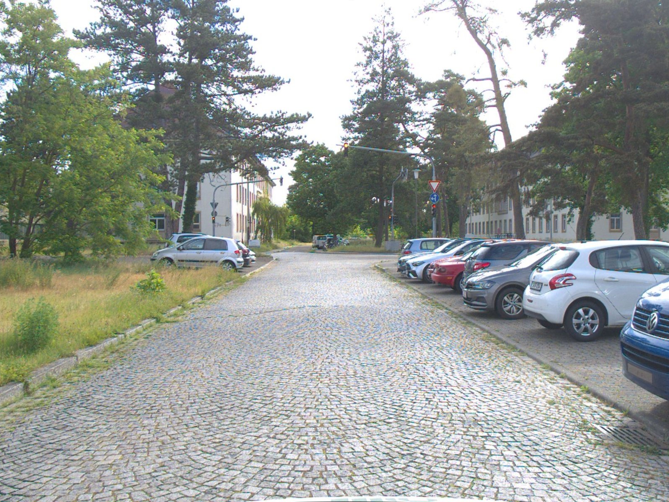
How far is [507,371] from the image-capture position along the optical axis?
8.01 metres

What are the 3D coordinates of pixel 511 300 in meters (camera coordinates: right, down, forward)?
(3.49, 0.94, 13.29)

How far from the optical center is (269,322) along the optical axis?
480 inches

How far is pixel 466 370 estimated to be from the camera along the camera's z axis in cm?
786

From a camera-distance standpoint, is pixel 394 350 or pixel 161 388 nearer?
pixel 161 388

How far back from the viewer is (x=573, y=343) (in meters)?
10.3

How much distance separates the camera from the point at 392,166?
66890 millimetres

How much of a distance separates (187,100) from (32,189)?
59.4ft

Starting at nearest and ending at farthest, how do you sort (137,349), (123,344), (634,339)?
(634,339)
(137,349)
(123,344)

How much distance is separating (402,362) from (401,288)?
12988 mm

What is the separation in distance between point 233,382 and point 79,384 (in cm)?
179

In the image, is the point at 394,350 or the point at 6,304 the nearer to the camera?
the point at 394,350

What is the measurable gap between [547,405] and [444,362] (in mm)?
2094

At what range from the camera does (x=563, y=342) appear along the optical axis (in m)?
10.3

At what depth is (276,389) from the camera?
6.84 metres

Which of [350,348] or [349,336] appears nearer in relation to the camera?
[350,348]

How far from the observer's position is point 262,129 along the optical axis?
48763 millimetres

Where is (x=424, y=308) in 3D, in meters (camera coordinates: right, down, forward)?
(1.98, 1.21, 14.79)

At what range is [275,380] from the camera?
7216mm

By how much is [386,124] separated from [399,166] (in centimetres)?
424

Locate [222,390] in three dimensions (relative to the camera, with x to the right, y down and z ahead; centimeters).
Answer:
(-113, 134, 686)

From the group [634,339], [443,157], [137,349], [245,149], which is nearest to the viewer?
[634,339]

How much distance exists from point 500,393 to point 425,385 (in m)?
0.78
